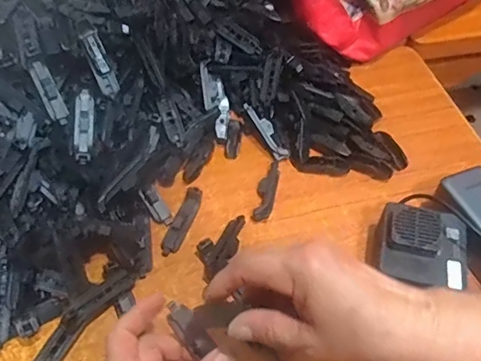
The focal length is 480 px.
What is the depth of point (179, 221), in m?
0.471
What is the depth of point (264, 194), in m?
0.499
